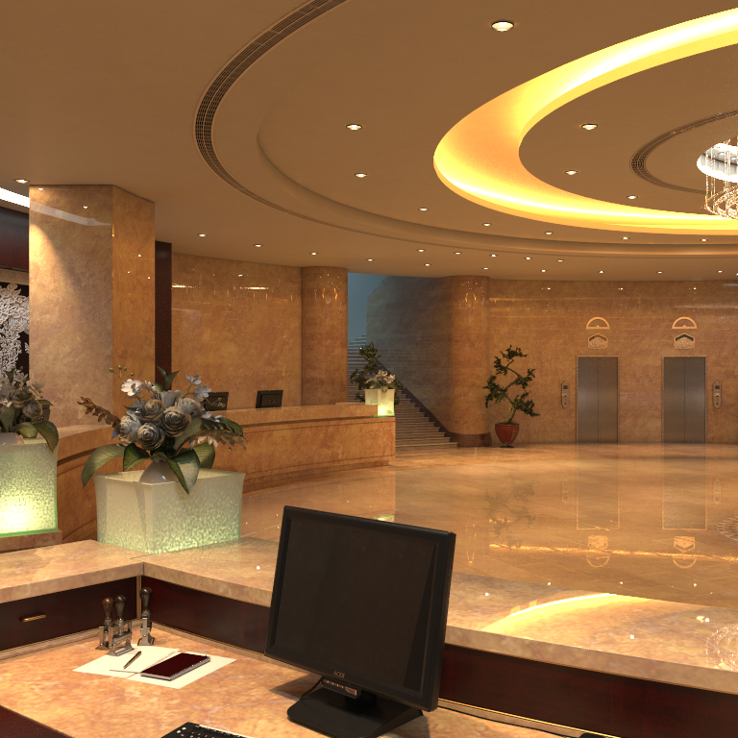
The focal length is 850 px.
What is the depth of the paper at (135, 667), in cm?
254.8
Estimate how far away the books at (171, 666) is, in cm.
247.2
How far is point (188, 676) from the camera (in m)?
2.468
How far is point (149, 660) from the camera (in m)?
2.512
